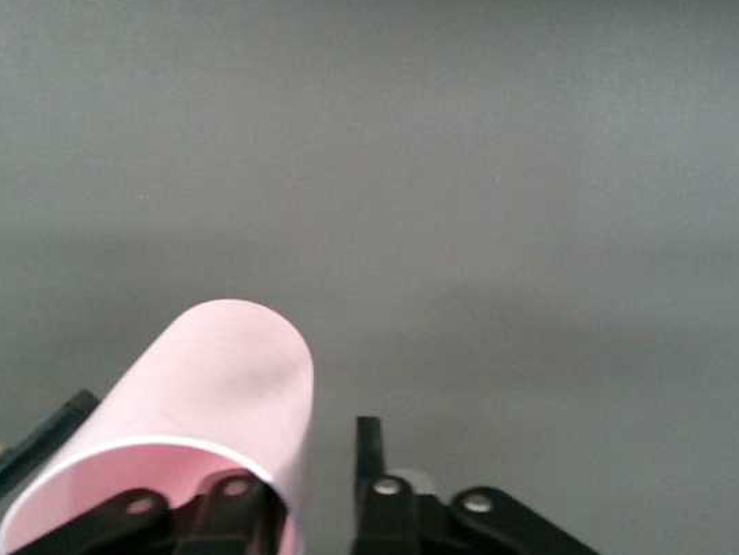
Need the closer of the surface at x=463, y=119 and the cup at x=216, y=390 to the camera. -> cup at x=216, y=390
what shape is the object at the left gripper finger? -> It's roughly a hollow cylinder with a rounded far end.
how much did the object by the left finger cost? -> I can't tell its price from the photo.
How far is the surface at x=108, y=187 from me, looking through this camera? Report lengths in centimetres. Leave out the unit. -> 39.8
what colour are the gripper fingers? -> The gripper fingers are black.
